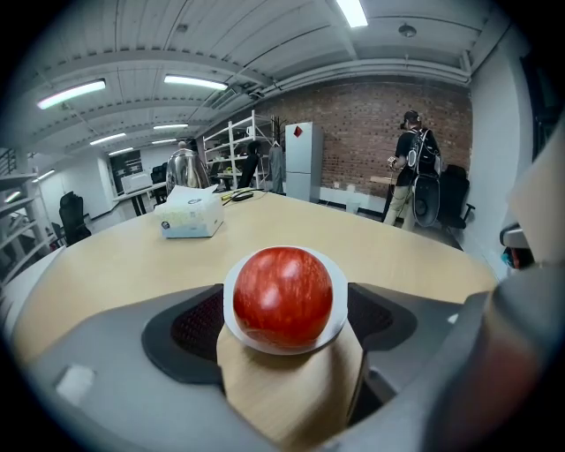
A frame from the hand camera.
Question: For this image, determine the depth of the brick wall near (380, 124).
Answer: 161 centimetres.

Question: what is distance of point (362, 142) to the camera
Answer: 193 centimetres.

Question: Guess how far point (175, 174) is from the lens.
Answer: 32 centimetres.

